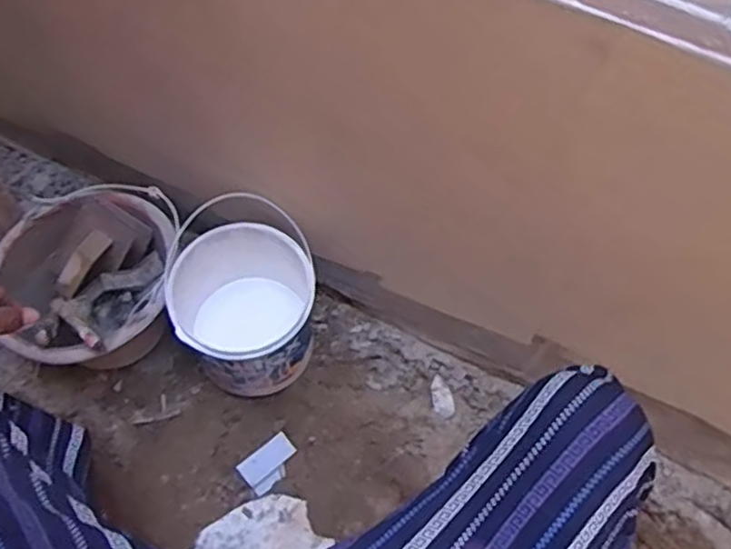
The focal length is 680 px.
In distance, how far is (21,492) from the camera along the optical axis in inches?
21.08

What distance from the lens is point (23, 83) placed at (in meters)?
0.999

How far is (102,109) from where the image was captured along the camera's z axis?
1052mm

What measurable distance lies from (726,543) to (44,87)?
118.8cm

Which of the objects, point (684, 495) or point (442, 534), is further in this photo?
point (684, 495)

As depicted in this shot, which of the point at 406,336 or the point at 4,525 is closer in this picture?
the point at 4,525

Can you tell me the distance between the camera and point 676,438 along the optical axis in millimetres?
910

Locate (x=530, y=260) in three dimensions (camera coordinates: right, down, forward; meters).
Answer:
(0.218, -0.019, 0.915)

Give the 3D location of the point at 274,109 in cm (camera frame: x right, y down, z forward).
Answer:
(-14.8, -26.8, 109.1)

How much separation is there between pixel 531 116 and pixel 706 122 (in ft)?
0.628

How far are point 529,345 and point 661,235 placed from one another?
0.209 meters

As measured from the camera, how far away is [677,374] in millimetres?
875

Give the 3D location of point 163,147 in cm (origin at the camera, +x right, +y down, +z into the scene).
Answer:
(-33.9, -21.3, 111.7)

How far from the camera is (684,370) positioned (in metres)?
0.871

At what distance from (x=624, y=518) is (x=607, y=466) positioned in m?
0.046

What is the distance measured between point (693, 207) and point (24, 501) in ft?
2.563

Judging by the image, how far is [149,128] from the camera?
1.092 m

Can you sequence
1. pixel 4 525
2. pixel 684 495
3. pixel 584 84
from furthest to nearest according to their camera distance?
1. pixel 684 495
2. pixel 584 84
3. pixel 4 525

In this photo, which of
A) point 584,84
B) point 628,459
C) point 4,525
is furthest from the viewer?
point 584,84

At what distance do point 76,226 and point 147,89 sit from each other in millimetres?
279

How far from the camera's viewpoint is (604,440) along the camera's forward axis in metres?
0.566

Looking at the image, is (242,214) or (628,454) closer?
(628,454)

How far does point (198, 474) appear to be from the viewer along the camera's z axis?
994 mm
